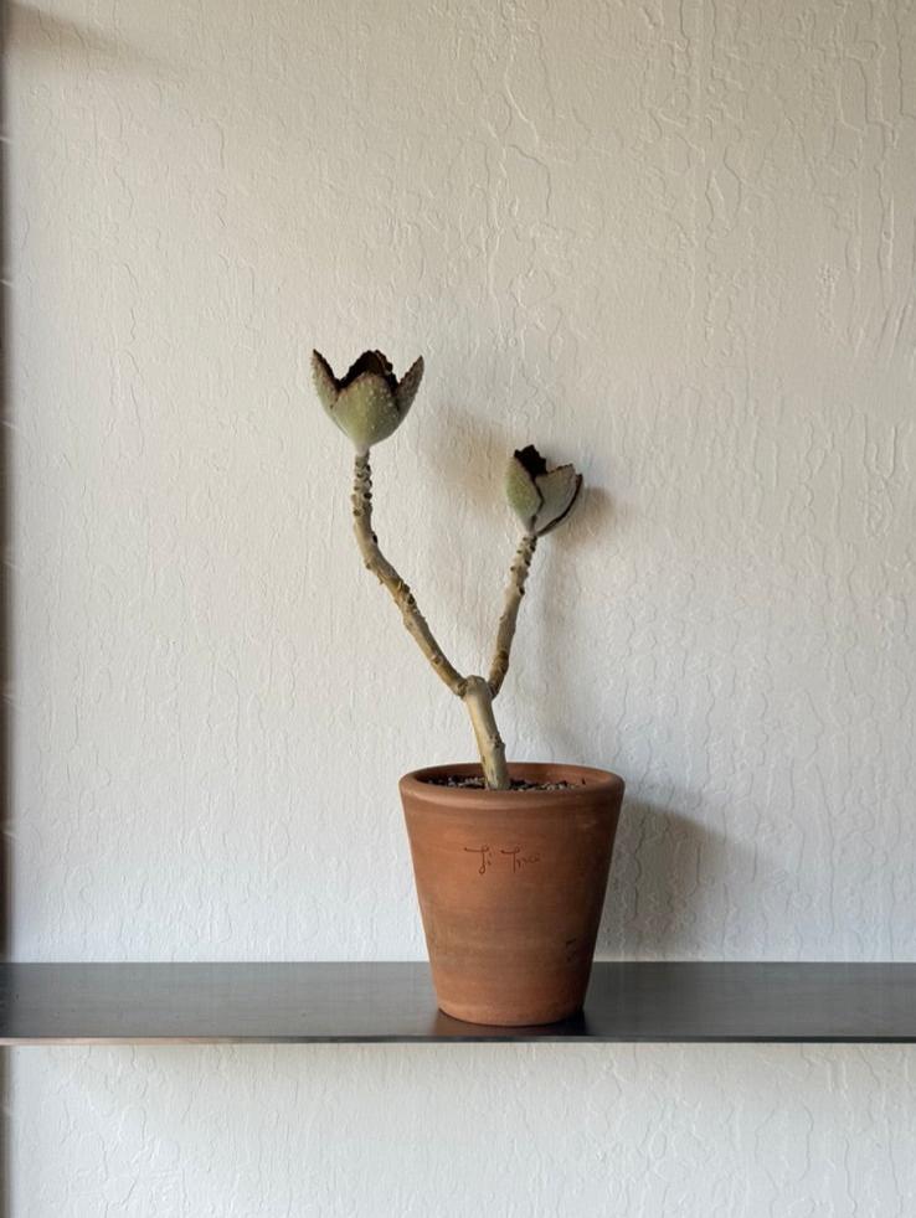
More than 2.8 cm wide: is that true of the green cup-shaped leaf seen at [366, 396]? Reply YES or NO. YES
Any idea how wide the thick woody stem seen at [394, 577] is (centimetres)? Digits only. 1.1
How wide is the succulent plant seen at [524, 489] from the gripper's point of view (centimetres)? Digits only. 14.7
